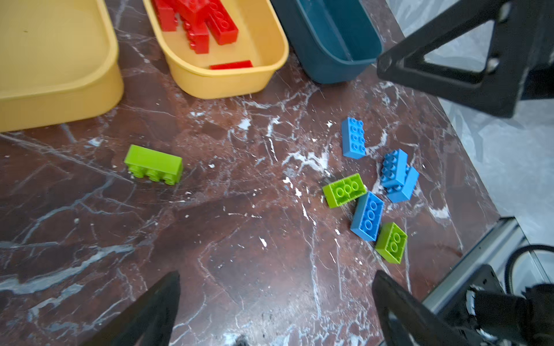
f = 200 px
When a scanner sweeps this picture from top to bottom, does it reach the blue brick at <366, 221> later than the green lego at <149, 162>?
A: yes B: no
A
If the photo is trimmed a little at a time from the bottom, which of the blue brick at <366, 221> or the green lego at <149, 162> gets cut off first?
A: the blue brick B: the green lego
A
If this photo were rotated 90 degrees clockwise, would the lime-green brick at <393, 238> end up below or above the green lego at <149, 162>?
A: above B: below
B
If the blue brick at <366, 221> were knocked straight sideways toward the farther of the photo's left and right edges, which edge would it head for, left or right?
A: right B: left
B
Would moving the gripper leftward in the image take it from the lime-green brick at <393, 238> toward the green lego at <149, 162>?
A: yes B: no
A
